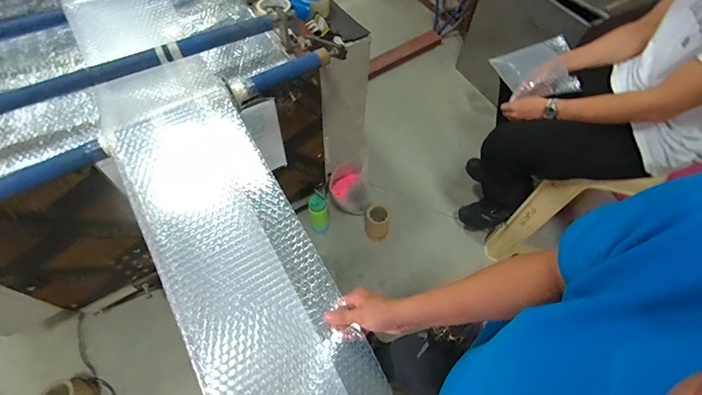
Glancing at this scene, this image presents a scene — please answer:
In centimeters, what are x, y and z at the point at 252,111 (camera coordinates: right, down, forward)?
(-25.4, -22.0, 87.4)

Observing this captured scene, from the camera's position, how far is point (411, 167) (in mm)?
1696

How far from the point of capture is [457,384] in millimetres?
389

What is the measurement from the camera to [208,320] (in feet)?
1.610

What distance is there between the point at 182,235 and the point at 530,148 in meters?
0.968

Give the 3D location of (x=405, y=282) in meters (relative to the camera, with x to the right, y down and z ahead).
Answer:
(0.234, 0.367, 1.467)

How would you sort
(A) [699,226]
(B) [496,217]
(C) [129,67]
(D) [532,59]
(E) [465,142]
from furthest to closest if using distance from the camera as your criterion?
(E) [465,142] > (B) [496,217] > (D) [532,59] > (C) [129,67] > (A) [699,226]

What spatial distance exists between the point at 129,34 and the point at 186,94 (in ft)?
0.972

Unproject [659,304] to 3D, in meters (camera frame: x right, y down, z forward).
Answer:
(0.170, 0.059, 0.188)

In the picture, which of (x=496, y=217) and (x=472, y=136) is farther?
(x=472, y=136)

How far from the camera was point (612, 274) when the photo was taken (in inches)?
8.54

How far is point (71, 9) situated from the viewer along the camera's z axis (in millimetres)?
777

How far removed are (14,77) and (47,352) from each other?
3.219 ft

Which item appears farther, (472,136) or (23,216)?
(472,136)

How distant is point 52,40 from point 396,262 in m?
1.343

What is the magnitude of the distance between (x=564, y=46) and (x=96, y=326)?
1804 mm

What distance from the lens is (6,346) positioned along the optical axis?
3.842ft

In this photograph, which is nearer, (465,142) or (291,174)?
(291,174)

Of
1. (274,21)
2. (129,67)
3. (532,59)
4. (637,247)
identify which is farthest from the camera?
(532,59)

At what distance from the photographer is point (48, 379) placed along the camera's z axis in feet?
3.932

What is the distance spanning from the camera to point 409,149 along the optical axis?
1717 mm

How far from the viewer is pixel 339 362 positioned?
48.2 cm

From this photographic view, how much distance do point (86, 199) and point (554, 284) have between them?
3.277ft
